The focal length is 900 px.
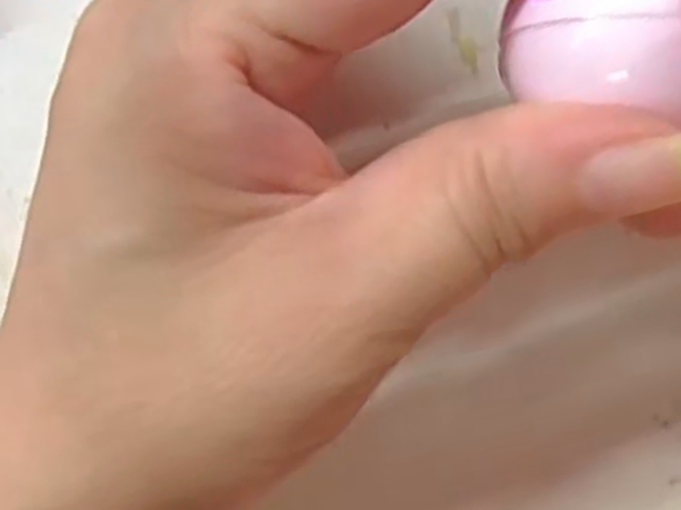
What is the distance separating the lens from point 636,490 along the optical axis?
7.53 inches

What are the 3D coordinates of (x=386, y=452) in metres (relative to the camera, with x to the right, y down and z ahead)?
(0.009, 0.040, 0.186)

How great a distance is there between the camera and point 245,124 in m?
0.11

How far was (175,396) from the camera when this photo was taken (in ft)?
0.37

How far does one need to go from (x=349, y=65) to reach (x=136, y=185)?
0.287 ft

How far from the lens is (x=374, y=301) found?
11.6 cm

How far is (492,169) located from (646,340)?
8.6 centimetres

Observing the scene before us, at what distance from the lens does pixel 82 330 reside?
0.12 metres

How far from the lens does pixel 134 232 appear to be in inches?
4.41

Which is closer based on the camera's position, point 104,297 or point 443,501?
point 104,297

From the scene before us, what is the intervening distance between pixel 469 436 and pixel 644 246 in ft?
0.17

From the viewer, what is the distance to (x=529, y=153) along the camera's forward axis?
4.62 inches

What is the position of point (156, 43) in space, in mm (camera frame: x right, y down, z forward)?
(-22, -26, 106)

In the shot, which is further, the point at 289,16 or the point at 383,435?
the point at 383,435

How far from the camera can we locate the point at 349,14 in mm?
110

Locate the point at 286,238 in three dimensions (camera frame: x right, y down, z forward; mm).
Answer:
(-7, -2, 117)

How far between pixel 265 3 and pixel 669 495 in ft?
0.45

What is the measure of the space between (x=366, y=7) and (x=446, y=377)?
96mm

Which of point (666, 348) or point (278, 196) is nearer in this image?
point (278, 196)

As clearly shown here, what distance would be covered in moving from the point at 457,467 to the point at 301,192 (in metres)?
0.09

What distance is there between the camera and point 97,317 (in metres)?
0.12
